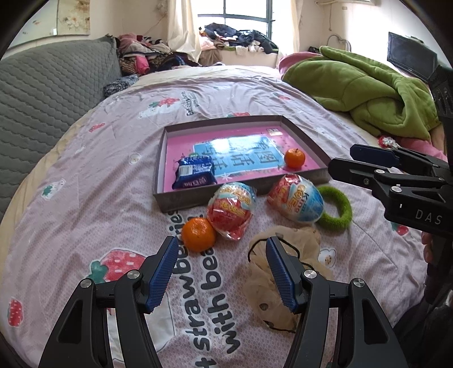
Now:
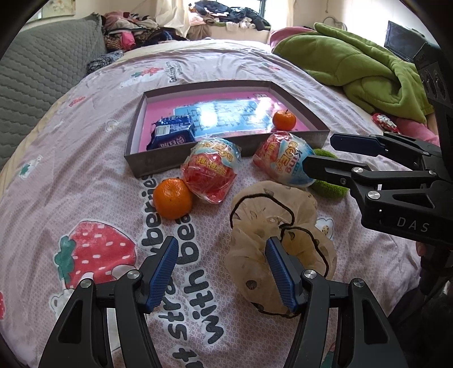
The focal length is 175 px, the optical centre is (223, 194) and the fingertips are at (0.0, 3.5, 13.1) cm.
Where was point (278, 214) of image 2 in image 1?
[286, 251]
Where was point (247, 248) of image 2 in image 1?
[261, 279]
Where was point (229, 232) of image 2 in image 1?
[247, 264]
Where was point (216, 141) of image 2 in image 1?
[235, 186]
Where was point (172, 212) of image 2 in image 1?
[198, 246]
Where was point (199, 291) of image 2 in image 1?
[220, 311]
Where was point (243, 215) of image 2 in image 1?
[258, 252]
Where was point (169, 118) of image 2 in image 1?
[191, 157]
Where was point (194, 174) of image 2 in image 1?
[218, 216]
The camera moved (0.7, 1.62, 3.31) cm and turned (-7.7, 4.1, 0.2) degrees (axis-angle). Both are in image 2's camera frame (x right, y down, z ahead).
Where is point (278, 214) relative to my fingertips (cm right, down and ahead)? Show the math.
In image 1: (286, 251)
Lens distortion: too large to triangulate
Estimated depth ≈ 11.9 cm
Right of the camera ≈ 3.9 cm
Down from the camera ≈ 1.5 cm
From the fingertips = (right, down, depth) - fingertips = (3.9, 1.5, 11.9) - (0.0, 3.5, 13.1) = (3.9, -2.0, -1.2) cm
Would closing now pinch that exact spot? no
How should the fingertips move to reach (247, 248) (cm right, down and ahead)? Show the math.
In image 1: (261, 279)
Lens distortion: too large to triangulate
Estimated depth ≈ 11.6 cm
Right of the camera ≈ 1.7 cm
Down from the camera ≈ 3.7 cm
From the fingertips = (right, down, depth) - fingertips = (1.7, 3.7, 11.6) - (0.0, 3.5, 13.1) = (1.7, 0.2, -1.5) cm
Would closing now pinch that exact spot? yes
